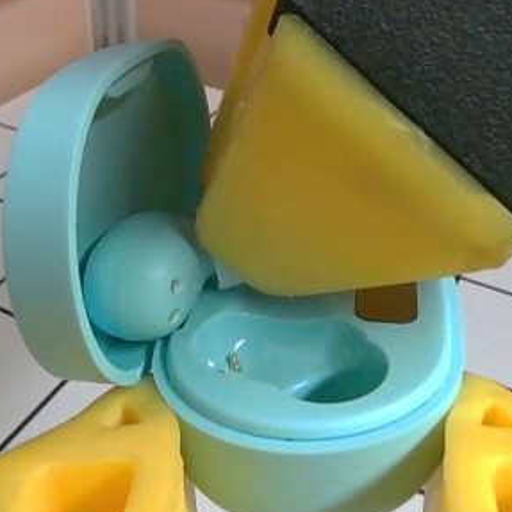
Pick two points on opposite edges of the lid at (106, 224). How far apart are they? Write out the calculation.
True size ≈ 4.4 cm
Opposite edges: (102, 50), (110, 380)
Apparent size = √((110 − 102)² + (380 − 50)²) = 330 px
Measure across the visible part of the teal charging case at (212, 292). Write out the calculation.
True size ≈ 6.5 cm
Opposite edges: (21, 125), (425, 478)
Apparent size = √((425 − 21)² + (478 − 125)²) = 536 px
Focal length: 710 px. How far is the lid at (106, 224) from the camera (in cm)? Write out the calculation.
Depth = focal length × true size ÷ apparent size = 710 × 4.4 ÷ 330 = 9.5 cm
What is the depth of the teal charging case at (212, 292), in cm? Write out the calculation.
Depth = focal length × true size ÷ apparent size = 710 × 6.5 ÷ 536 = 8.6 cm
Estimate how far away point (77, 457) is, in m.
0.08
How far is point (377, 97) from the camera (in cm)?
6.8
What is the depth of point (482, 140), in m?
0.07
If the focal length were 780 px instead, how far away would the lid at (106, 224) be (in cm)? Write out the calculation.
Depth = focal length × true size ÷ apparent size = 780 × 4.4 ÷ 330 = 10.4 cm
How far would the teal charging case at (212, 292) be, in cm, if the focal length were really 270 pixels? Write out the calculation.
Depth = focal length × true size ÷ apparent size = 270 × 6.5 ÷ 536 = 3.3 cm
